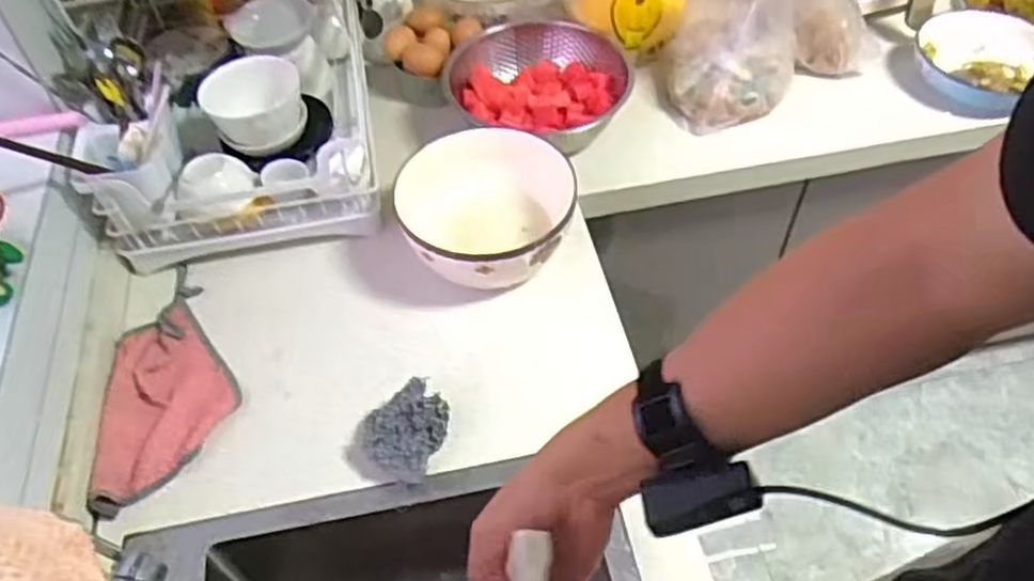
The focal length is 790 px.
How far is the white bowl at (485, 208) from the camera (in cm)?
89.6
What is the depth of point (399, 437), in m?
0.729
